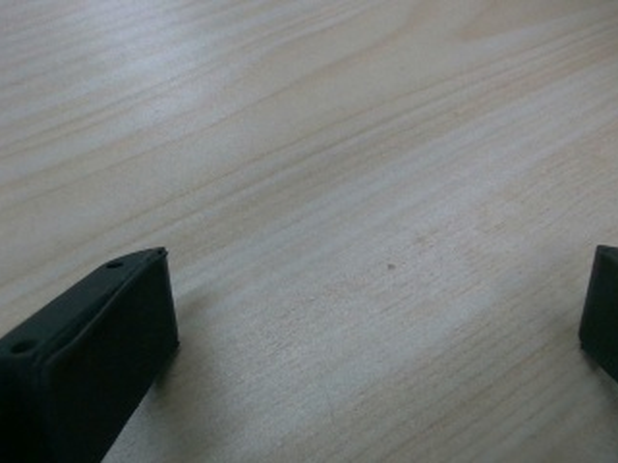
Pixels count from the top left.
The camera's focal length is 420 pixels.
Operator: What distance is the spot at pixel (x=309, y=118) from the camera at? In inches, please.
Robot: 5.1
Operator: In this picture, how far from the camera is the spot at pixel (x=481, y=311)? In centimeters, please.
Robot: 9.9
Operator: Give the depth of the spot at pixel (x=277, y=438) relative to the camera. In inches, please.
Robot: 3.5
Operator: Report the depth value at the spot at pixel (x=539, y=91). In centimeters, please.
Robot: 13.0
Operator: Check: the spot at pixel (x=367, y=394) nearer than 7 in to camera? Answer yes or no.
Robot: yes
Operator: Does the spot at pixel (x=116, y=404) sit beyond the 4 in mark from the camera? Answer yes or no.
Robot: no
